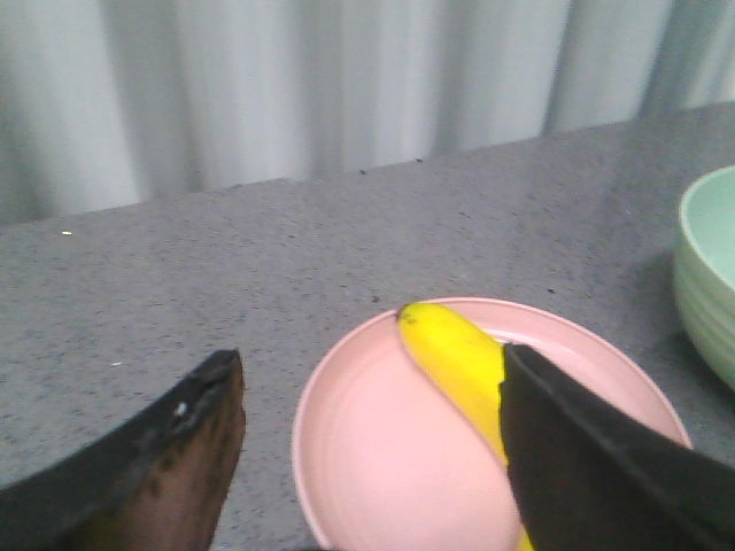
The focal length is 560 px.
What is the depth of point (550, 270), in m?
0.453
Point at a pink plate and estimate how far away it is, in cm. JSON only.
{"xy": [394, 473], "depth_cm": 29.9}
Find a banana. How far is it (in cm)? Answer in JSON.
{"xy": [453, 350], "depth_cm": 31.8}
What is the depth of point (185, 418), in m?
0.083
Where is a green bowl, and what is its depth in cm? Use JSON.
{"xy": [710, 326], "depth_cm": 30.5}
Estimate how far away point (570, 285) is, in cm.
43.8
